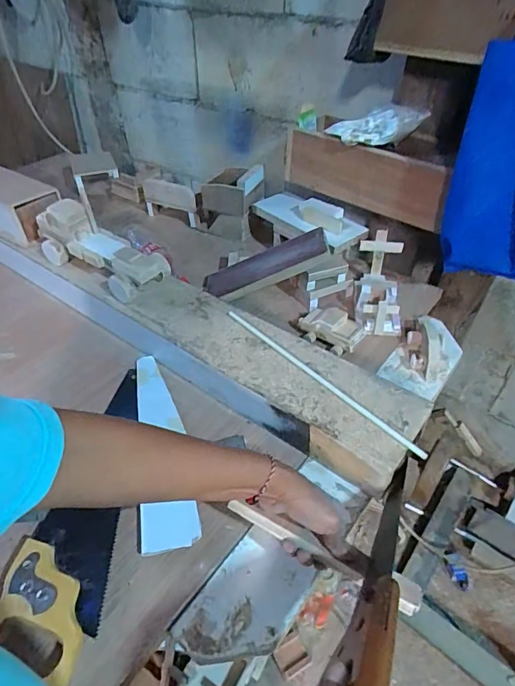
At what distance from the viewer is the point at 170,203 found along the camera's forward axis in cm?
100.5

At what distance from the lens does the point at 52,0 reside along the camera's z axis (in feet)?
4.338

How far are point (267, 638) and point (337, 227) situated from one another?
65.9 centimetres

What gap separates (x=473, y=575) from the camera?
1.144 m

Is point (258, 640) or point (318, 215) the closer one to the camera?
point (258, 640)

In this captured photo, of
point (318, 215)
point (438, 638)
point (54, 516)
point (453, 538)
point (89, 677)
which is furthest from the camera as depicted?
point (453, 538)

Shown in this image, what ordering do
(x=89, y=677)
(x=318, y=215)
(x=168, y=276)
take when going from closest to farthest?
1. (x=89, y=677)
2. (x=168, y=276)
3. (x=318, y=215)

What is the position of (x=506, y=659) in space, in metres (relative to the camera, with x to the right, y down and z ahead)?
(0.599, 0.761, 1.055)

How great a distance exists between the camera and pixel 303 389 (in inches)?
21.87

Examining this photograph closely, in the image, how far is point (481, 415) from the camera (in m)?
1.218

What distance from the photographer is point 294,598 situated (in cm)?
43.7

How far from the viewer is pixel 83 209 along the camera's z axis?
71.9 cm

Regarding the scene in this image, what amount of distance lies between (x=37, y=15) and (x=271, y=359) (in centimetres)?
147.9

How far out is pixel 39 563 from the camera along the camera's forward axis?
0.450 m

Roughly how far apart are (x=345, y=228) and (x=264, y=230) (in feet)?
0.753

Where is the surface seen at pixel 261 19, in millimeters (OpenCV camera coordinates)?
(8, -684, 928)

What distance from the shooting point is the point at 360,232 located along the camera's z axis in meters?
0.812

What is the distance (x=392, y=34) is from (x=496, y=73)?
0.660 ft

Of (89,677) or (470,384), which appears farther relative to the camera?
(470,384)

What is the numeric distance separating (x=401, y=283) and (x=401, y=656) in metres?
0.873

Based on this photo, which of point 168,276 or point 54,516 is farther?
point 168,276

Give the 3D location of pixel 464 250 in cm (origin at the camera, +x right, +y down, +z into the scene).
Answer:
(33.1, -14.8, 70.2)

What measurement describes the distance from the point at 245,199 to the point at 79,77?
0.938 metres
